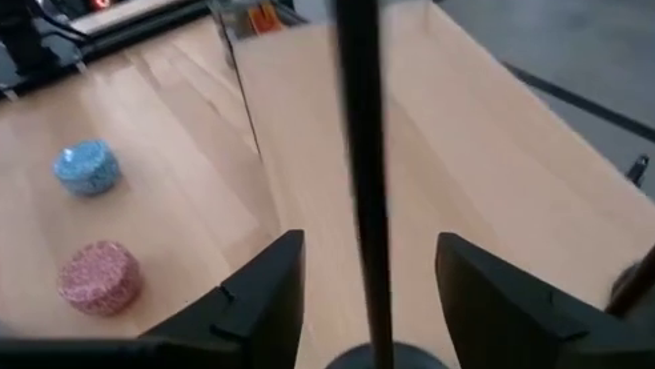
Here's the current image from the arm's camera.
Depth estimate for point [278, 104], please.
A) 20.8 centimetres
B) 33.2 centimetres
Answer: B) 33.2 centimetres
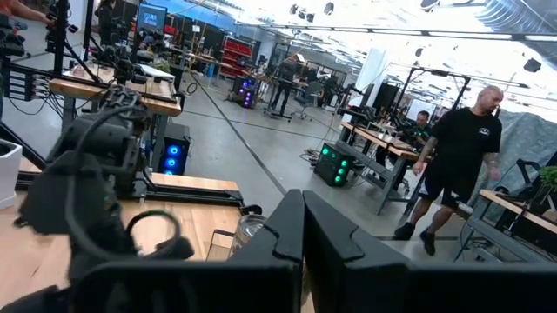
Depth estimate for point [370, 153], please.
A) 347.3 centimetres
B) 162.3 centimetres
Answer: A) 347.3 centimetres
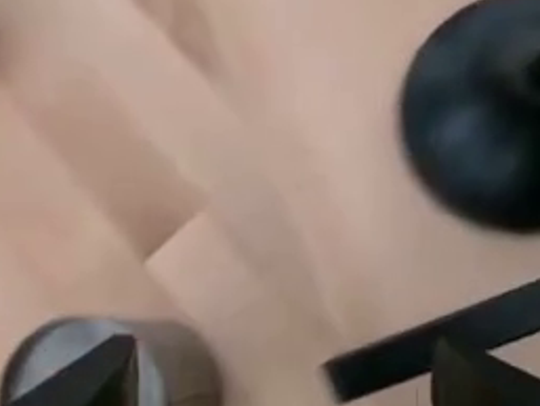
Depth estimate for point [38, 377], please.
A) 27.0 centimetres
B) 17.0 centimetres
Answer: A) 27.0 centimetres
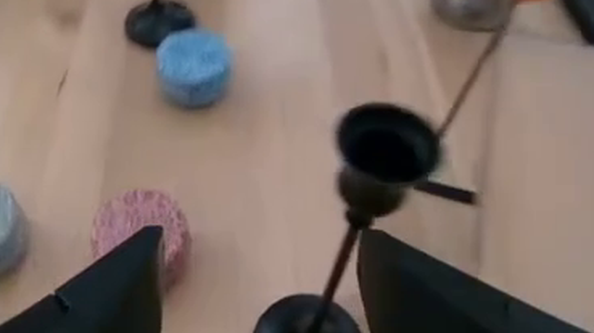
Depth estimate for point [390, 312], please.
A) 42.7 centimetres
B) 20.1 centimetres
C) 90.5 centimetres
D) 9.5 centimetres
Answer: D) 9.5 centimetres
